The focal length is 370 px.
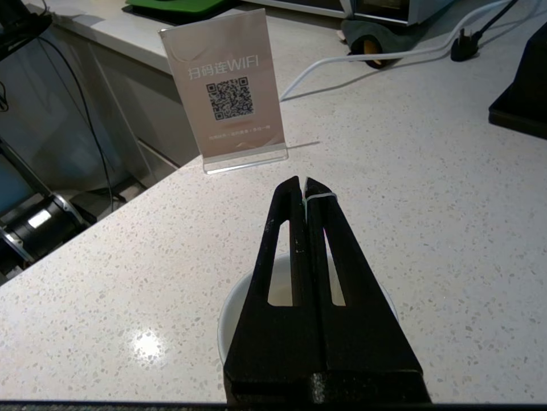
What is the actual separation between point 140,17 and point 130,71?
123 millimetres

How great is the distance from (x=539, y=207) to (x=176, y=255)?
32.3cm

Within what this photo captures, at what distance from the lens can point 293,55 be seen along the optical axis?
0.59m

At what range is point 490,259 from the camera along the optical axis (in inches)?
11.61

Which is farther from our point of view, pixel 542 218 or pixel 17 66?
pixel 17 66

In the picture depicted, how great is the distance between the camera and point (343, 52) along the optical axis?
0.57 metres

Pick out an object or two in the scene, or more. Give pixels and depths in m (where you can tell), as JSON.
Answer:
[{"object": "cup", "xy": [238, 301]}, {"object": "QR-code sign", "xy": [232, 97], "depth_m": 0.372}]

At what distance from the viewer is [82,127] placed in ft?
4.74

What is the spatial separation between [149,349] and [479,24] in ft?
1.95

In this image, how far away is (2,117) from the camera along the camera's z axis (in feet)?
4.03

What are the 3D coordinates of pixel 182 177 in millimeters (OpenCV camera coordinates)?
(-101, -31, 409)

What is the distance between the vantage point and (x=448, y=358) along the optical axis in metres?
0.25

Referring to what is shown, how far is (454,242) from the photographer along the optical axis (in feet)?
1.02

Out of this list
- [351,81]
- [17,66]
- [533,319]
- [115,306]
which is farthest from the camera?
[17,66]

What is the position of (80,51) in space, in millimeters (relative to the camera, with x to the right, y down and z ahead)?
(-561, -447, 1070)

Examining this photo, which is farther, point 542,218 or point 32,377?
point 542,218

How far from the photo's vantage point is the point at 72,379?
266 mm

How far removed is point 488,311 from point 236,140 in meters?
0.28
